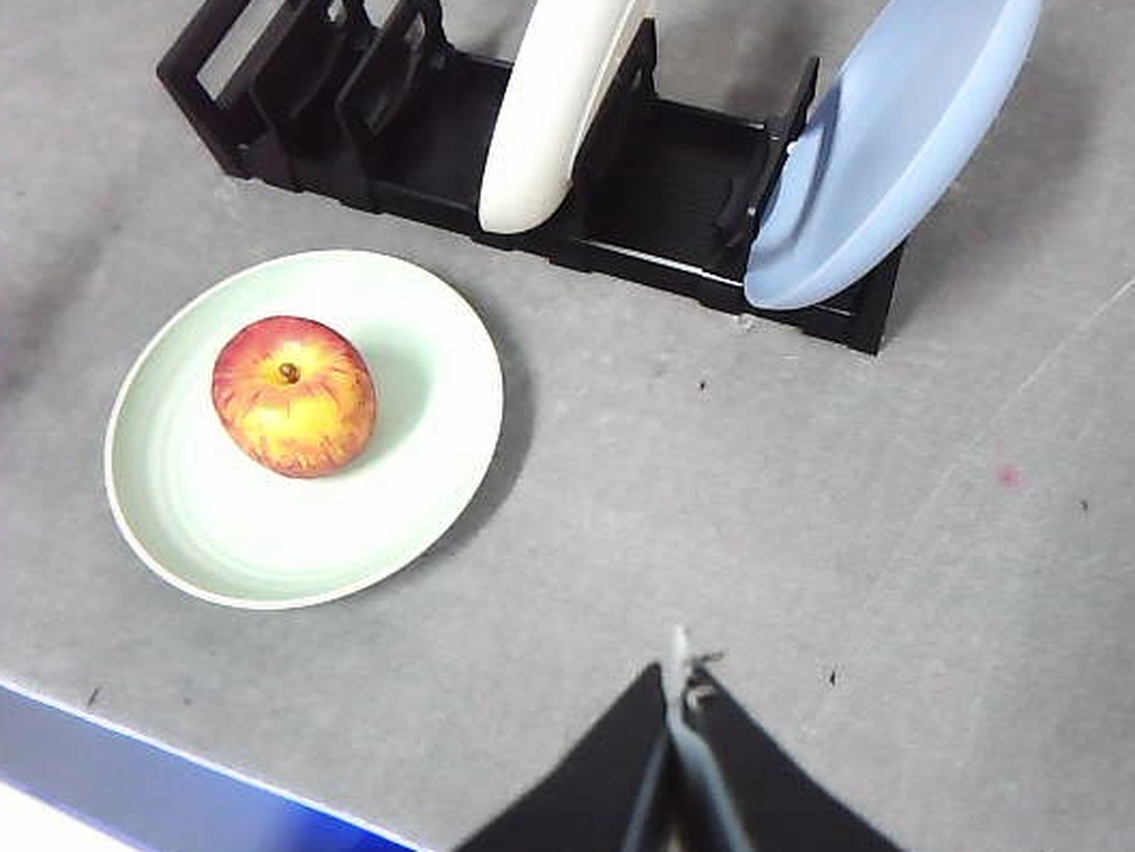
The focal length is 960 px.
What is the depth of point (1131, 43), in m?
0.57
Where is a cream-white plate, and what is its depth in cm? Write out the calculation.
Location: (228, 531)
Endpoints: (117, 523), (487, 337)
Apparent span = sqrt((487 - 117)^2 + (523 - 337)^2) = 414 px
True span ≈ 19.7 cm
Distance = focal length * true span / apparent span = 960 * 19.7 / 414 = 45.7 cm
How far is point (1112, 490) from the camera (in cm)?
46.7
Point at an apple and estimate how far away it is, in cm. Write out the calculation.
Location: (290, 380)
Endpoints: (235, 335), (356, 456)
Apparent span = sqrt((356 - 235)^2 + (456 - 335)^2) = 171 px
True span ≈ 7.6 cm
Distance = focal length * true span / apparent span = 960 * 7.6 / 171 = 42.7 cm
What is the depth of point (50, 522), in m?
0.49
